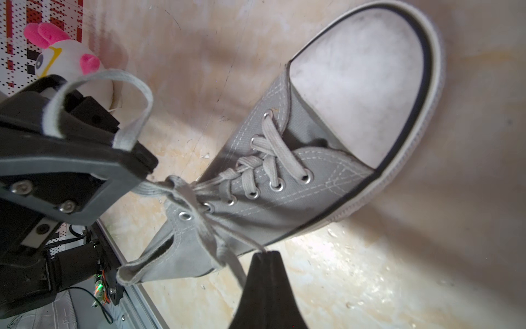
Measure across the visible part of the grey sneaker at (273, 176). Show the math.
Physical size ≈ 23.9 cm
Edges: (150, 280), (439, 37)
Size in pixels = √((439 - 150)² + (280 - 37)²) = 378 px
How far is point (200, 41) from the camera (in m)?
0.204
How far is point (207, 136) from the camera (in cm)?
20.2
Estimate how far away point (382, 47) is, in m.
0.080
